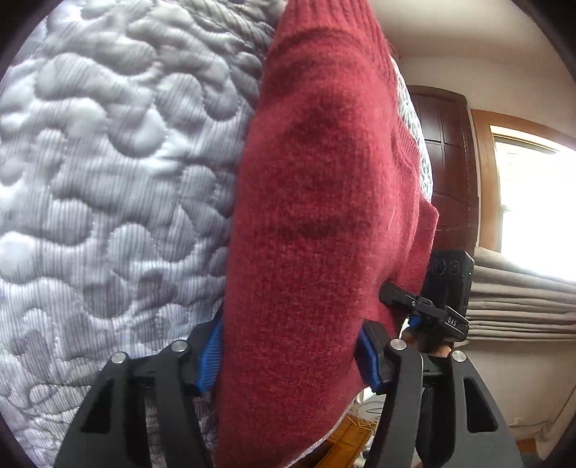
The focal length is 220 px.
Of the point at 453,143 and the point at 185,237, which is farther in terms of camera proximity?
the point at 453,143

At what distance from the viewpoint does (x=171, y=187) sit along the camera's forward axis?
0.070m

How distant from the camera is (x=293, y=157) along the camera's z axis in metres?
0.075

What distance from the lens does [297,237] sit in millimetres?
77

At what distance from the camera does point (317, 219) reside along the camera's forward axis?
7.5 centimetres

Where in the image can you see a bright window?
[536, 201]

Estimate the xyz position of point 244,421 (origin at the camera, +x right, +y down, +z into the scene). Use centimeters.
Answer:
(-2.2, 8.8, 8.3)

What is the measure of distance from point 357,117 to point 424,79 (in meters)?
1.847

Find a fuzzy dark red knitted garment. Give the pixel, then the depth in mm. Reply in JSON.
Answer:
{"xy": [317, 223], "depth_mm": 76}

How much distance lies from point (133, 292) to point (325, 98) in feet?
0.343

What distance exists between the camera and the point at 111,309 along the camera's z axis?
62mm

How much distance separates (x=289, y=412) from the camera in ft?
0.264

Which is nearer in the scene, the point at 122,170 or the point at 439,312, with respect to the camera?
the point at 122,170

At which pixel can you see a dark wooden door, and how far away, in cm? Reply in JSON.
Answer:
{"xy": [451, 162], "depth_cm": 102.6}

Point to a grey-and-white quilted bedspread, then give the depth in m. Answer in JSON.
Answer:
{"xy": [107, 162], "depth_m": 0.047}

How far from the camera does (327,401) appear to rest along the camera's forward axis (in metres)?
0.086

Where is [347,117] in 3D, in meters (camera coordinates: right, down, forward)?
(0.022, -0.047, 0.069)

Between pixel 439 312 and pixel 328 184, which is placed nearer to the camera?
pixel 328 184

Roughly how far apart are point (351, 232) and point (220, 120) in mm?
67

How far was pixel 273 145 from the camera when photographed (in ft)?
0.253

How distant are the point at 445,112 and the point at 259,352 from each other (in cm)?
171.4
